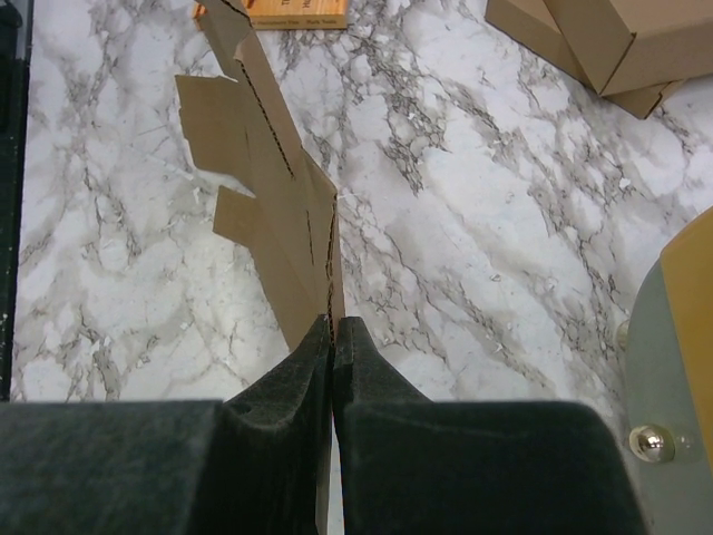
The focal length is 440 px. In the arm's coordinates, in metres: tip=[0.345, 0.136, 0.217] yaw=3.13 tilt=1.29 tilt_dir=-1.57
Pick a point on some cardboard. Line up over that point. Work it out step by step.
Cardboard: at (526, 21)
Spot straight below the gripper: (363, 397)
Error right in the image: about 0.173 m
Error up in the image: about 0.357 m
Image right, in the arm's axes = (cos(yaw), sin(yaw)) = (cos(3.13), sin(3.13)) = (-1.000, 0.012)
Image up, in the arm's axes = (-sin(yaw), cos(yaw)) = (-0.012, -1.000)
Move = error right * image right + error up * image up = 0.173 * (-1.000, 0.012) + 0.357 * (-0.012, -1.000) = (-0.177, -0.355) m
Target = tip + move = (0.345, 0.136) + (-0.177, -0.355) = (0.168, -0.219) m
Distance to move = sqrt((-0.177)^2 + (-0.355)^2) = 0.397 m
Lined up before the move (within 0.02 m)? 0.397 >= 0.02, so no
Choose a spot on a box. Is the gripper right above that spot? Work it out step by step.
Box: at (630, 45)
Spot straight below the gripper: (363, 397)
Error right in the image: about 0.215 m
Error up in the image: about 0.246 m
Image right, in the arm's axes = (cos(yaw), sin(yaw)) = (cos(3.13), sin(3.13)) = (-1.000, 0.012)
Image up, in the arm's axes = (-sin(yaw), cos(yaw)) = (-0.012, -1.000)
Move = error right * image right + error up * image up = 0.215 * (-1.000, 0.012) + 0.246 * (-0.012, -1.000) = (-0.218, -0.243) m
Target = tip + move = (0.345, 0.136) + (-0.218, -0.243) = (0.127, -0.107) m
Distance to move = sqrt((-0.218)^2 + (-0.243)^2) = 0.326 m
Lined up (within 0.02 m)? 0.326 >= 0.02, so no
